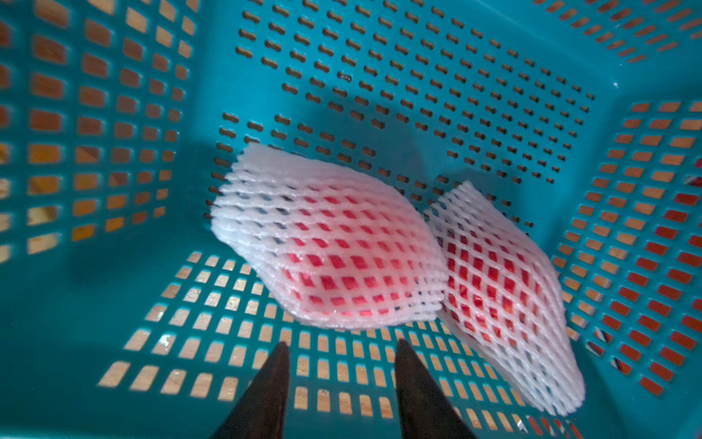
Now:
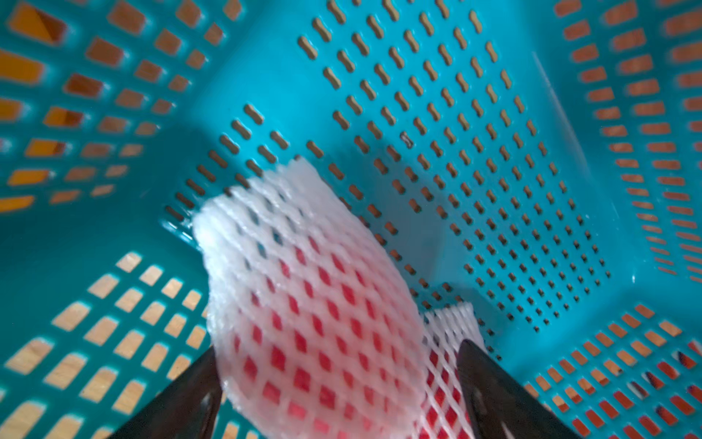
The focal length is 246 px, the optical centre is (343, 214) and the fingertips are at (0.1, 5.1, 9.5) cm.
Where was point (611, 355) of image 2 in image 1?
[628, 162]
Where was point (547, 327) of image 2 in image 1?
[558, 173]
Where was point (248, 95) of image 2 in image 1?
[221, 106]
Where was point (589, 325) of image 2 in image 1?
[599, 150]
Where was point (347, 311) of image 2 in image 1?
[355, 224]
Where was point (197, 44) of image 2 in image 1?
[173, 82]
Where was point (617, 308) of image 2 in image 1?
[616, 120]
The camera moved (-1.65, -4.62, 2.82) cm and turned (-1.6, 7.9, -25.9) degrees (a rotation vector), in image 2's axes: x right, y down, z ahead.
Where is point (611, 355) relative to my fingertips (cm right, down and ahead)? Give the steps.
Match in image 1: (628, 162)
Lens distortion: small, but non-square pixels can throw off triangulation
Depth ≈ 17.2 cm
Right of the camera ≈ 18.8 cm
Down from the camera ≈ 9.2 cm
From the fingertips = (right, down, depth) − fingertips = (18.8, 9.2, 17.2) − (0.1, 5.1, 9.5) = (18.7, 4.1, 7.7) cm
Between the fingers? no
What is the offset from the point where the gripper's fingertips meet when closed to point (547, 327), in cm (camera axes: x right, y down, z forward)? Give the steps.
Match in image 1: (558, 173)
Lens distortion: small, but non-square pixels can throw off triangulation
Depth ≈ 19.3 cm
Right of the camera ≈ 16.0 cm
Down from the camera ≈ 8.4 cm
From the fingertips = (right, down, depth) − fingertips = (16.0, 8.4, 19.3) − (0.1, 5.1, 9.5) = (15.9, 3.3, 9.8) cm
Between the fingers? no
